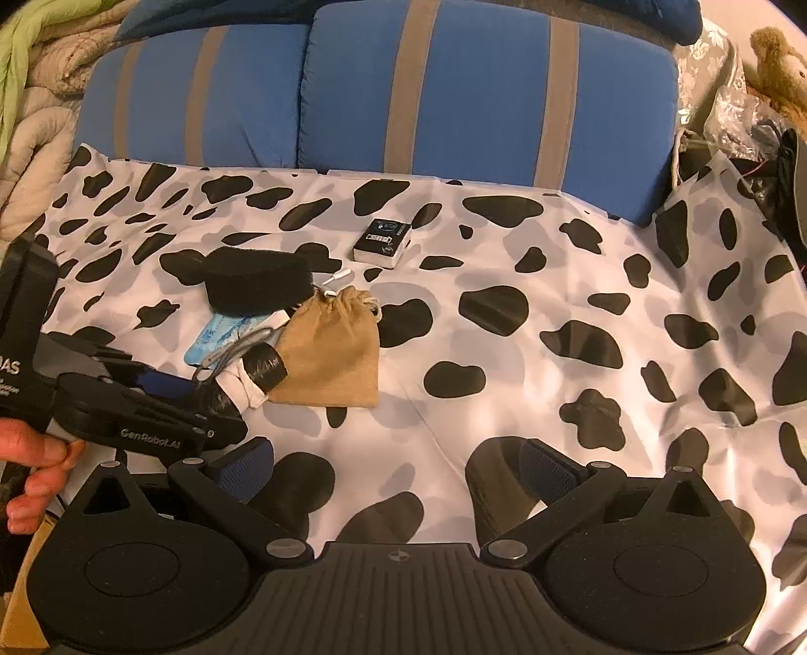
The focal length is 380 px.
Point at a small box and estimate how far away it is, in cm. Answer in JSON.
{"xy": [382, 244], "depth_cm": 42.0}
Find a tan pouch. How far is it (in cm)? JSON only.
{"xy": [326, 346], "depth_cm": 32.2}
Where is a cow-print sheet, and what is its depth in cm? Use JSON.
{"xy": [651, 348], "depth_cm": 33.6}
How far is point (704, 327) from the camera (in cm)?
32.0
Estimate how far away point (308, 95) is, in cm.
49.3
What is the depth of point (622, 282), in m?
0.385
